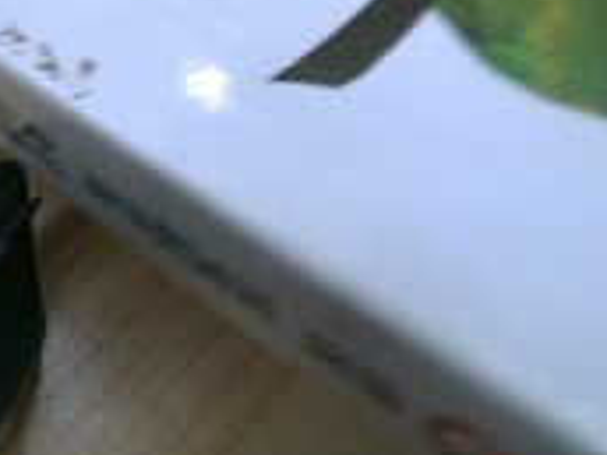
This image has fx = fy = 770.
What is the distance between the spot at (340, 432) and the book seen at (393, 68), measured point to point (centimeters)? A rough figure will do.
approx 6 centimeters
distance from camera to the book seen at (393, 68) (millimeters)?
73 millimeters or so.
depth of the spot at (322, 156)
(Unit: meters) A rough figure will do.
Around 0.07 meters.
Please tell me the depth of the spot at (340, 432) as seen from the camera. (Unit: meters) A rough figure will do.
Maybe 0.11 meters.
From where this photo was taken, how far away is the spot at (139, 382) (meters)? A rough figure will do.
That's 0.10 meters.
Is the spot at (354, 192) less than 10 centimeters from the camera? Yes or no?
Yes
